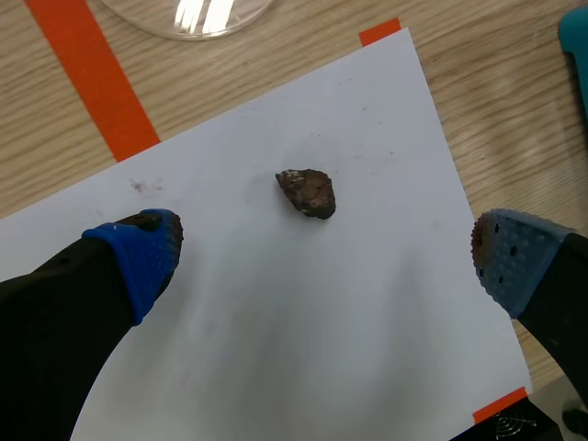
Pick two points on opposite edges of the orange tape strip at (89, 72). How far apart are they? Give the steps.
Physical span ≈ 1.9 cm
Edge pixels: (72, 83), (115, 59)
Span in the image = √((115 - 72)² + (83 - 59)²) = 49 px
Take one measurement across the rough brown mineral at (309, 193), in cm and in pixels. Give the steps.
Physical span ≈ 1.9 cm
Edge pixels: (286, 195), (332, 193)
Span in the image = √((332 - 286)² + (195 - 193)²) = 46 px
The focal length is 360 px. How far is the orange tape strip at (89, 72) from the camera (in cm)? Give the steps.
Depth = focal length · physical span / span in the image = 360 · 1.9 / 49 = 14.0 cm
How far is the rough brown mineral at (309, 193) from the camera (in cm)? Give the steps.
Depth = focal length · physical span / span in the image = 360 · 1.9 / 46 = 14.9 cm
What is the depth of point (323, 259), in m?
0.172
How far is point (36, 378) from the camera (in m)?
0.061
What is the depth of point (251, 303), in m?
0.170
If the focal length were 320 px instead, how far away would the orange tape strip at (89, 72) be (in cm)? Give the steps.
Depth = focal length · physical span / span in the image = 320 · 1.9 / 49 = 12.4 cm
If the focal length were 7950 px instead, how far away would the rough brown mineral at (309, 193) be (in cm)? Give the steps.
Depth = focal length · physical span / span in the image = 7950 · 1.9 / 46 = 328.4 cm
